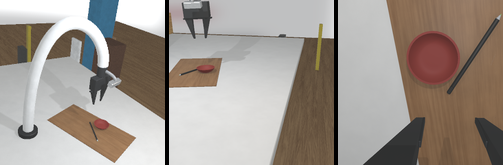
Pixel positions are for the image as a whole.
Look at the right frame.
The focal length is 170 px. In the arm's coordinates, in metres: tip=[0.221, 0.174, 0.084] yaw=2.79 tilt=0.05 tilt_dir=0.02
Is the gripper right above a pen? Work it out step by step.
Pen: at (474, 54)
Going straight down, the gripper lands at: (448, 78)
Gap right in the picture ≈ 0.038 m
Gap up in the picture ≈ 0.041 m
Picture right, in the arm's axes = (cos(yaw), sin(yaw)) = (cos(2.79), sin(2.79)) = (-0.939, 0.344)
Picture up, in the arm's axes = (-sin(yaw), cos(yaw)) = (-0.344, -0.939)
Move = gap right × picture right + gap up × picture up = 0.038 × (-0.939, 0.344) + 0.041 × (-0.344, -0.939) = (-0.050, -0.025) m
New position = tip + move = (0.221, 0.174) + (-0.050, -0.025) = (0.171, 0.149) m
Distance to move = √((-0.050)² + (-0.025)²) = 0.056 m
Lined up (within 0.02 m)? 0.056 ≥ 0.02, so no
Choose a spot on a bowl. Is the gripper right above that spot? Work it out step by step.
Bowl: at (433, 57)
Going straight down, the gripper lands at: (448, 78)
Gap right in the picture ≈ -0.024 m
Gap up in the picture ≈ 0.034 m
Picture right, in the arm's axes = (cos(yaw), sin(yaw)) = (cos(2.79), sin(2.79)) = (-0.939, 0.344)
Picture up, in the arm's axes = (-sin(yaw), cos(yaw)) = (-0.344, -0.939)
Move = gap right × picture right + gap up × picture up = -0.024 × (-0.939, 0.344) + 0.034 × (-0.344, -0.939) = (0.011, -0.040) m
New position = tip + move = (0.221, 0.174) + (0.011, -0.040) = (0.232, 0.134) m
Distance to move = √(0.011² + (-0.040)²) = 0.041 m
Lined up (within 0.02 m)? 0.041 ≥ 0.02, so no
